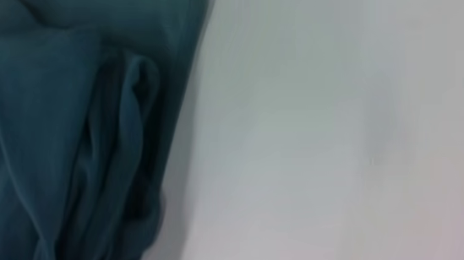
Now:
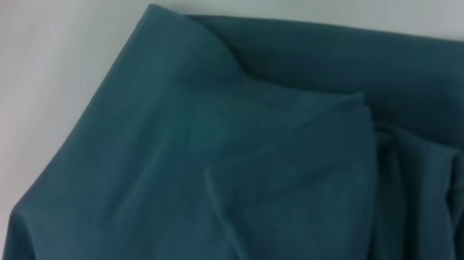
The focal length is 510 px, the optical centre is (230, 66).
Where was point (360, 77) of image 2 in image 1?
[107, 18]
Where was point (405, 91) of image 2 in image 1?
[132, 25]
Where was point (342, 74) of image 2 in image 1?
[97, 18]
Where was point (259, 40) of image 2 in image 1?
out of view
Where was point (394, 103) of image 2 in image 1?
[126, 34]
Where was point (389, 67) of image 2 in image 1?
[125, 9]
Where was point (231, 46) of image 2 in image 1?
[26, 5]
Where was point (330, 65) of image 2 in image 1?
[90, 12]
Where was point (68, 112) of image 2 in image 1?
out of view
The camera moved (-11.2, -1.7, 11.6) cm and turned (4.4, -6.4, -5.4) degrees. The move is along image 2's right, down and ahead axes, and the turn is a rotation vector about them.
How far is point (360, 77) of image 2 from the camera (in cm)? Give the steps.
In image 1: (107, 18)
Lens distortion: small
Corrected for the turn = (107, 18) rotated by (-4.4, 6.4, 5.4) degrees = (169, 49)
Shift in x = 169 - 360 = -191 px
Pixels from centre = 169 - 230 = -61 px
Depth = (focal length × move right - pixels from centre × move ahead) / shift = (510 × (-11.2) - (-61) × 11.6) / (-191) = (-5712 - (-707.6)) / (-191) = -5004.4 / (-191) = 26.2 cm
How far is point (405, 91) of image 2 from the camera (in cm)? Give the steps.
In image 1: (132, 25)
Lens distortion: small
Corrected for the turn = (132, 25) rotated by (-4.4, 6.4, 5.4) degrees = (193, 58)
Shift in x = 193 - 405 = -212 px
Pixels from centre = 193 - 230 = -37 px
Depth = (focal length × move right - pixels from centre × move ahead) / shift = (510 × (-11.2) - (-37) × 11.6) / (-212) = (-5712 - (-429.2)) / (-212) = -5282.8 / (-212) = 24.9 cm
